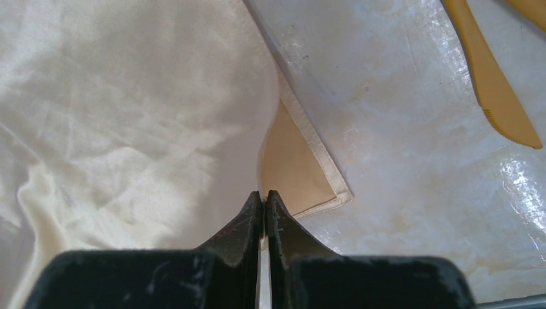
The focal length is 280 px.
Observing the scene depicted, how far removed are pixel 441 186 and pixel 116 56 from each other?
0.714 feet

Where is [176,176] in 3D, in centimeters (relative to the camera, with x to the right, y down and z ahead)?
(-7.6, 1.6, 21.6)

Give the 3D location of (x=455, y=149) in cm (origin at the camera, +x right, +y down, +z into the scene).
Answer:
(10.2, -0.4, 15.5)

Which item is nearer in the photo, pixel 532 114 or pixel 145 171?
pixel 532 114

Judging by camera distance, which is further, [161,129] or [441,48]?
[161,129]

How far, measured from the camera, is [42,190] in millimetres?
269

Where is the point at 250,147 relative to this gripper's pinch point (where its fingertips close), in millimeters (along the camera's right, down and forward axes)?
(-11, -27, 37)

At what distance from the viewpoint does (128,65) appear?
0.177 metres

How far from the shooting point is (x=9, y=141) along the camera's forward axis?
0.243 m

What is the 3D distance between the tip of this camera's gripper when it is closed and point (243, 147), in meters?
0.049

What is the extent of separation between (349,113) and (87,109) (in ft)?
0.613

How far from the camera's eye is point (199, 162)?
8.01 inches

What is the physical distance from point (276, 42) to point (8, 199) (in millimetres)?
334

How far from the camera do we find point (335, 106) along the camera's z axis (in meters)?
0.159

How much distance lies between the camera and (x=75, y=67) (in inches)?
7.37

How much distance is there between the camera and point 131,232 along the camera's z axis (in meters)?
0.269

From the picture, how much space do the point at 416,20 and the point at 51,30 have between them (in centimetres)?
21.6

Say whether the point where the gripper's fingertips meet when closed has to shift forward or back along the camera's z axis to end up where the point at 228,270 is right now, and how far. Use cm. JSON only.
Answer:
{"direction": "back", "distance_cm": 10.8}

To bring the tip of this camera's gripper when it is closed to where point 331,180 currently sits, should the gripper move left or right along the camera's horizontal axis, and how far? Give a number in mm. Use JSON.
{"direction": "right", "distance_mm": 43}

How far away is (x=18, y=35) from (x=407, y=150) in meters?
0.261

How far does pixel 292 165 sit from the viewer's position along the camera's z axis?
0.186m

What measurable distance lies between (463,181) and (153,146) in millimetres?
207

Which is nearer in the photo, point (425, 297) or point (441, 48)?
point (425, 297)

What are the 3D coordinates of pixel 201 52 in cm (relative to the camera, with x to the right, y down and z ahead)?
(-4.1, -6.0, 16.1)

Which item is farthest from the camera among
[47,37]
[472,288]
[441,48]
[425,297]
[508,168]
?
[472,288]

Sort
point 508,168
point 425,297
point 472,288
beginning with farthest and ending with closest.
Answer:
point 472,288, point 508,168, point 425,297

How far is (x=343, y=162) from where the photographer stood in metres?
0.176
